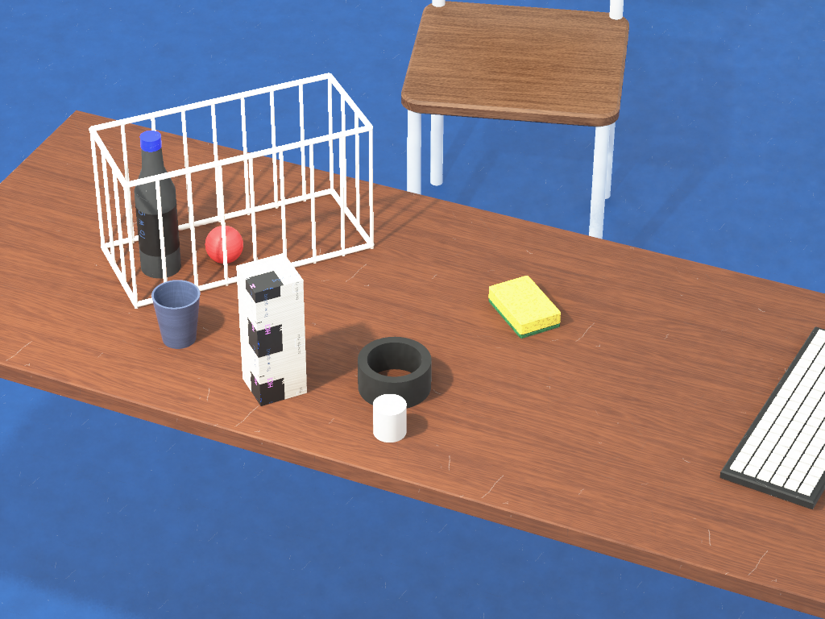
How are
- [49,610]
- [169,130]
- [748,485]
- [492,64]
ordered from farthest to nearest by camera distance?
[169,130], [492,64], [49,610], [748,485]

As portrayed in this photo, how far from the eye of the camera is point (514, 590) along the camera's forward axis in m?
3.952

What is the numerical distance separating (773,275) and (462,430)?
1878 millimetres

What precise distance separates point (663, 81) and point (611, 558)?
1687 millimetres

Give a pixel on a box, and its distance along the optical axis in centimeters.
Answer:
[272,329], 296.0 centimeters

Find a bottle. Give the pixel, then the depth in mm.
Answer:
[151, 212], 3194 mm

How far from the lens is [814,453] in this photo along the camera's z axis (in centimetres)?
293.0

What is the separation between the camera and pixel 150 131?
315.9 centimetres

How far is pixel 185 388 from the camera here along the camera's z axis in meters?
3.061

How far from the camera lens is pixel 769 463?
2914 millimetres

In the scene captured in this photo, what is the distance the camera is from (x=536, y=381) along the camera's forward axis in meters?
3.076

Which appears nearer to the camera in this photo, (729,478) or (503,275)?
(729,478)

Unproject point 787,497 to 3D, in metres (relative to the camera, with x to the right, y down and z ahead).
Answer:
(0.490, 0.246, 2.874)

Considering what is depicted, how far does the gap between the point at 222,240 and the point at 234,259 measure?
0.082 meters

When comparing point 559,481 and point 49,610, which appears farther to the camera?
point 49,610

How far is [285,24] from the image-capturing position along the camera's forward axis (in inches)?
218.81

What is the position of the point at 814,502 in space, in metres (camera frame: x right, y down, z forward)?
(0.522, 0.251, 2.860)

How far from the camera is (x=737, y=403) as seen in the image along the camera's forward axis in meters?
3.039

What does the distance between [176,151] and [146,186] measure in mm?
371
